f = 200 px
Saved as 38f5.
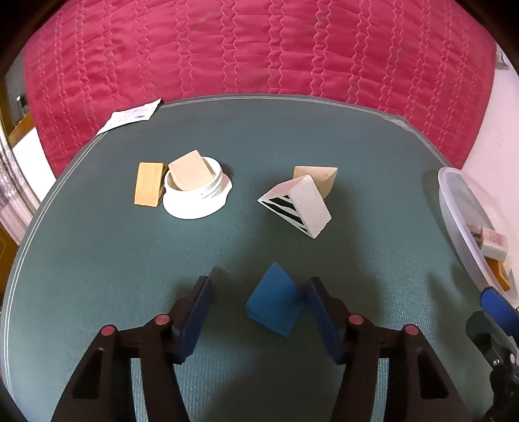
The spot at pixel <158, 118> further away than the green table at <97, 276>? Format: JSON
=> {"estimate": true}
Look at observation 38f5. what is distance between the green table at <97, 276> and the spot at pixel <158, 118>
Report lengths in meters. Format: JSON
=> {"estimate_m": 0.321}
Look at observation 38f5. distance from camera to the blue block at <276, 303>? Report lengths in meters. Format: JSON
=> {"estimate_m": 0.108}
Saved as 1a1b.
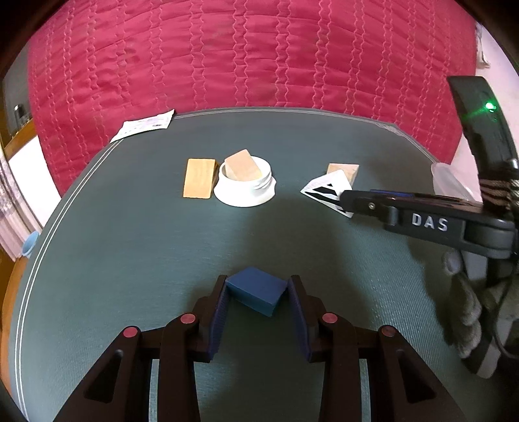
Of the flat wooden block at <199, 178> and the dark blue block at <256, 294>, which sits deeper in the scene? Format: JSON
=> {"estimate": "flat wooden block"}
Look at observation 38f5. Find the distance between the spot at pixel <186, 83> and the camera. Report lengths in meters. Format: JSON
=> {"estimate_m": 0.343}
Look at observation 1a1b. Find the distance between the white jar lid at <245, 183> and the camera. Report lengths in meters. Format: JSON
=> {"estimate_m": 0.178}
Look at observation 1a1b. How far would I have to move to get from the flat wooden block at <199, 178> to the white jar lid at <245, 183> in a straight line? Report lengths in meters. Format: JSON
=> {"estimate_m": 0.051}
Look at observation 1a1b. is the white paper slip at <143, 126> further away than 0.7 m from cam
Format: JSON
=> {"estimate": false}
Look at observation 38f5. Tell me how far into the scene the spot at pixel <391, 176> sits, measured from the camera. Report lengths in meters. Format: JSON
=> {"estimate_m": 0.209}
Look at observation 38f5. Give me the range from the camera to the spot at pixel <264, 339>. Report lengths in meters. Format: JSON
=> {"estimate_m": 0.106}
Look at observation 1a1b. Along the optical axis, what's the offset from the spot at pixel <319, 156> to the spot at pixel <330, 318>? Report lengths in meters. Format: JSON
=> {"estimate_m": -0.185}
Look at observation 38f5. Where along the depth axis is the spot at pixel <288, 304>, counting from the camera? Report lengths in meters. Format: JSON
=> {"estimate_m": 0.112}
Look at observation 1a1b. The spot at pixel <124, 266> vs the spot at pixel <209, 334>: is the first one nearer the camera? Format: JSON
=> {"estimate": false}
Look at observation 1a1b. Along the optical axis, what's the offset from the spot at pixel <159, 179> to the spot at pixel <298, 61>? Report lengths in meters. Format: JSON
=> {"estimate_m": 0.137}
